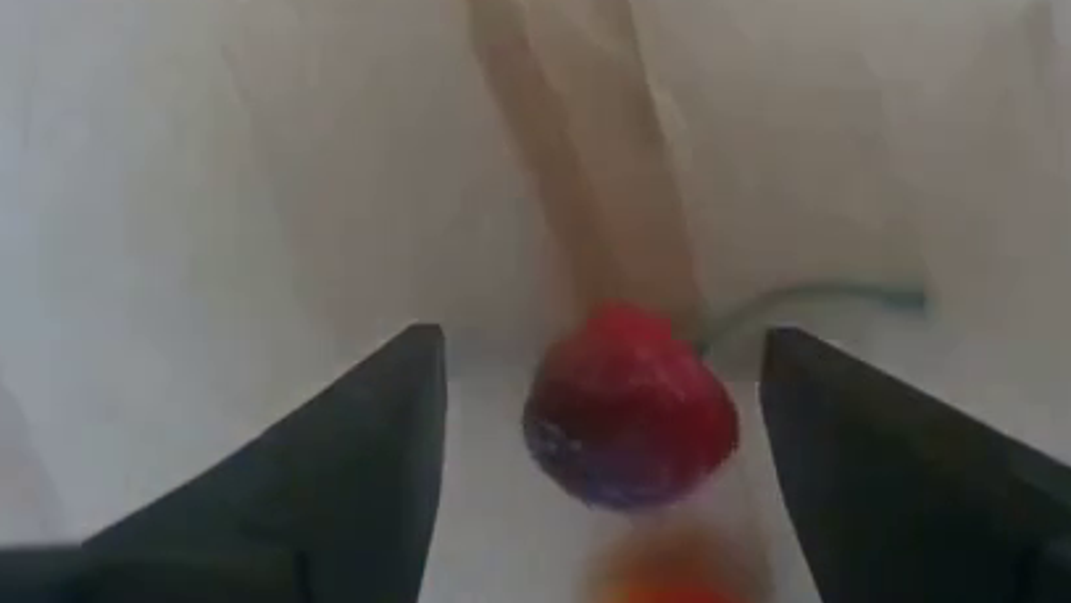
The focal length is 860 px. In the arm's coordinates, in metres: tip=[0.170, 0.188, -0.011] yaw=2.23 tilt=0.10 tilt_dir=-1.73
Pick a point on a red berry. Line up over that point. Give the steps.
Red berry: pixel (624, 412)
Going straight down, the gripper lands at: (624, 367)
Offset right in the image ≈ -0.001 m
Offset up in the image ≈ 0.001 m
Image right, in the arm's axes = (cos(yaw), sin(yaw)) = (cos(2.23), sin(2.23)) = (-0.612, 0.790)
Image up, in the arm's axes = (-sin(yaw), cos(yaw)) = (-0.790, -0.612)
Move = offset right × image right + offset up × image up = -0.001 × (-0.612, 0.790) + 0.001 × (-0.790, -0.612) = (0.000, -0.001) m
New position = tip + move = (0.170, 0.188) + (0.000, -0.001) = (0.170, 0.187) m
Length of the move = √(0.000² + (-0.001)²) = 0.001 m
Lined up before the move (within 0.02 m)? 0.001 < 0.02, so yes
